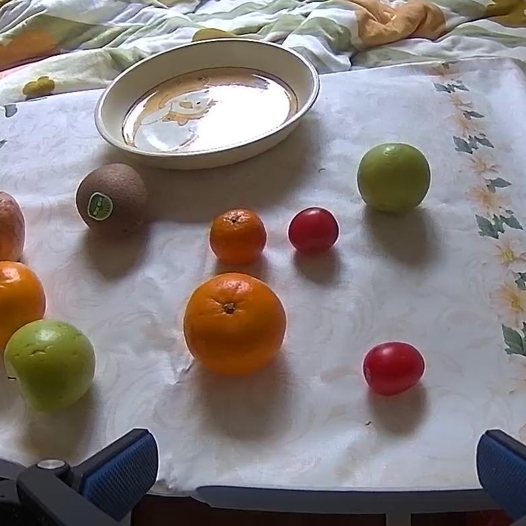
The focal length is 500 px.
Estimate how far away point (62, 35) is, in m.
0.84
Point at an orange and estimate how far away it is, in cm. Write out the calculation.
Location: (234, 319)
Endpoints: (183, 324), (285, 324)
Span in pixels = 285 - 183 = 102 px
Real span: about 5.5 cm
Distance = focal length * real span / span in pixels = 500 * 5.5 / 102 = 27.0 cm
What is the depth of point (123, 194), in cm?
32.2
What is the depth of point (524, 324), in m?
0.30
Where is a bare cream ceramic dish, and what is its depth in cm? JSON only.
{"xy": [204, 104], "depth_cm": 42.8}
